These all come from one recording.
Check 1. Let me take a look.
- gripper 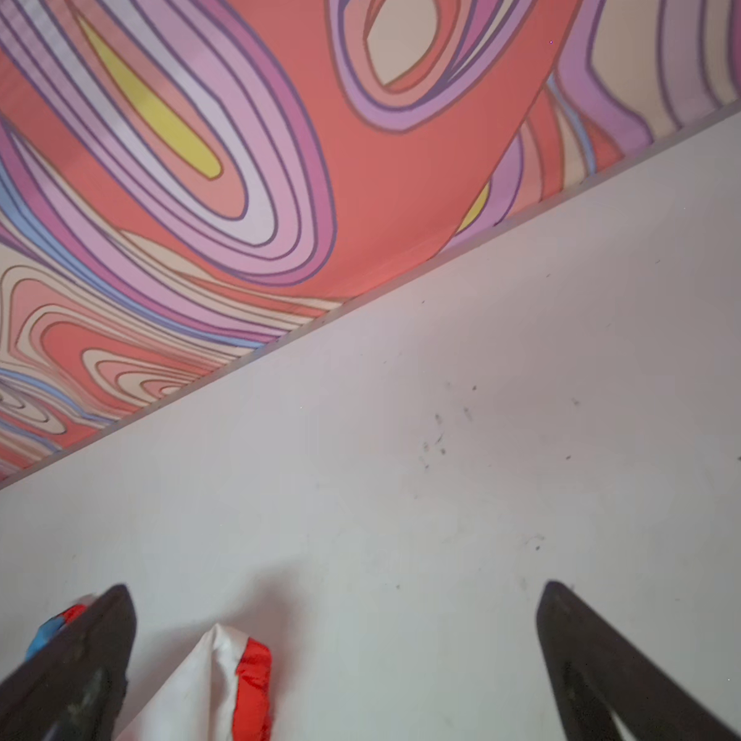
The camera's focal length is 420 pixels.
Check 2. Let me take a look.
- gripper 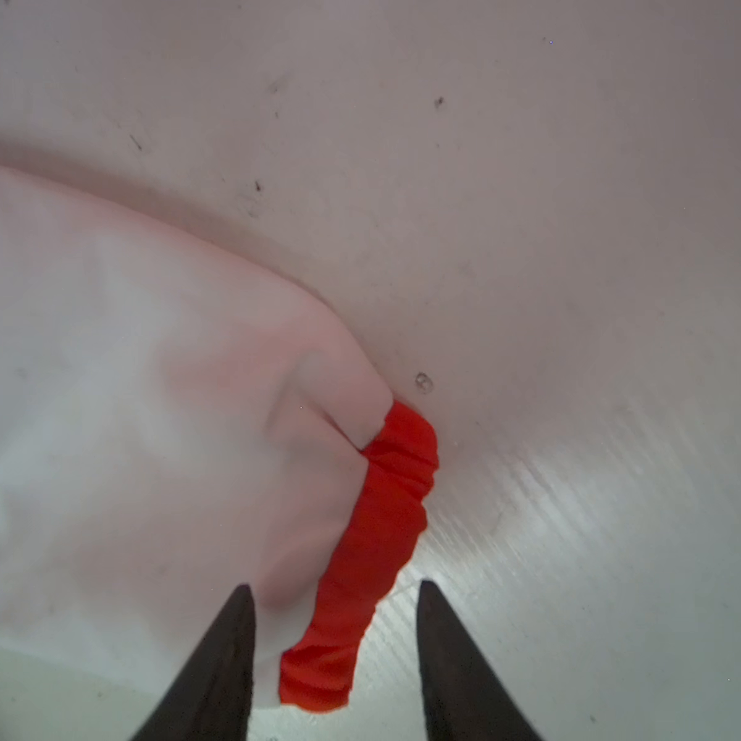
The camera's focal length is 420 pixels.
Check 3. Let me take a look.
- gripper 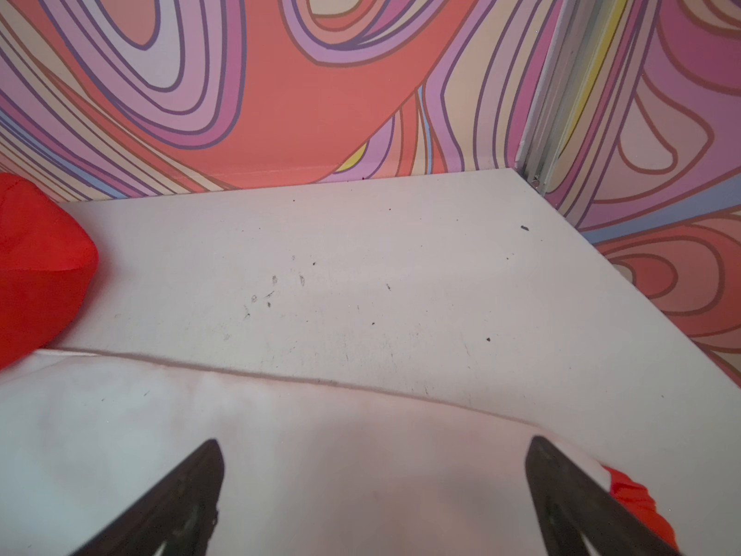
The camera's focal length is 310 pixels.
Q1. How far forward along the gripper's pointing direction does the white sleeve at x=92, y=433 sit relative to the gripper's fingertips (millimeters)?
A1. 54

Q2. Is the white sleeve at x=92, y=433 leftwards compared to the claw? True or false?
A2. true

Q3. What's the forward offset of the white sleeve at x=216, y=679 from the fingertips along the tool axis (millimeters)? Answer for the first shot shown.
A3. 97

